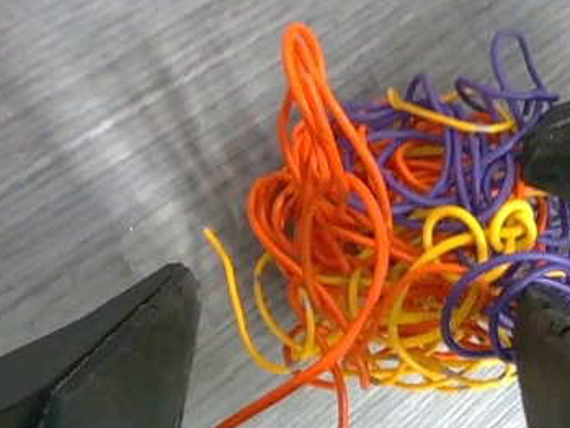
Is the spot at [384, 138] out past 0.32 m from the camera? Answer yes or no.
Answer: no
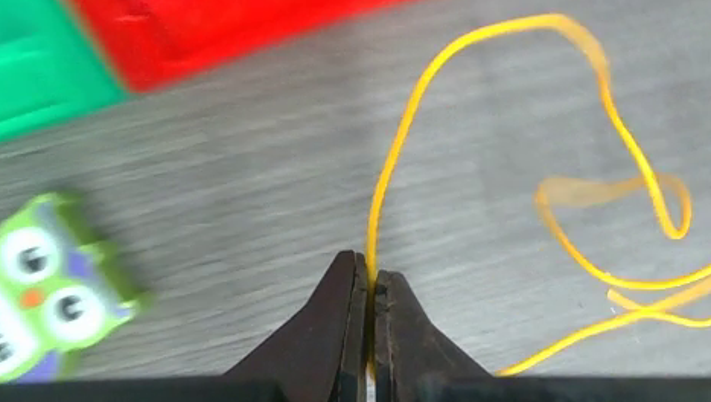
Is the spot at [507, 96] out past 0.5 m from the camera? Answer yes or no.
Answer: no
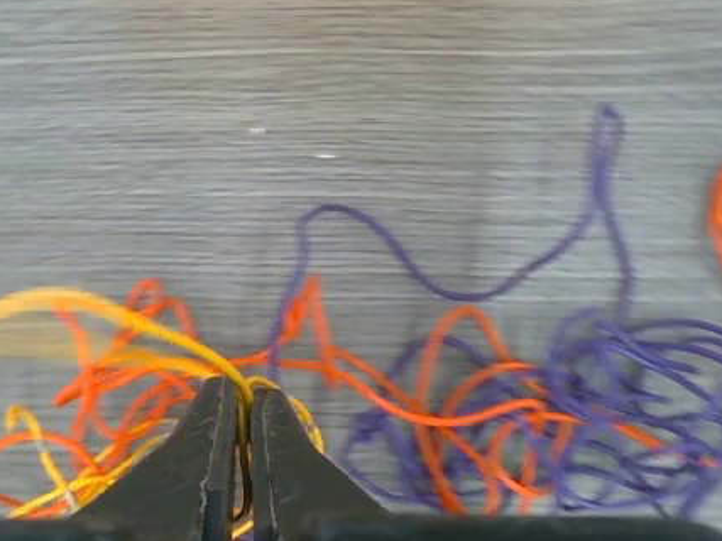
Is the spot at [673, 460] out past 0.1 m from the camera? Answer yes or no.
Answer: yes
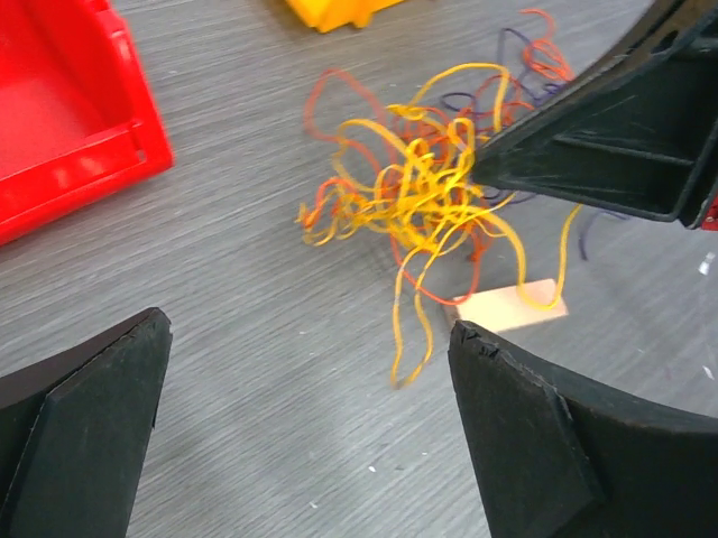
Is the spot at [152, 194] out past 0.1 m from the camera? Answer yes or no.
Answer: yes
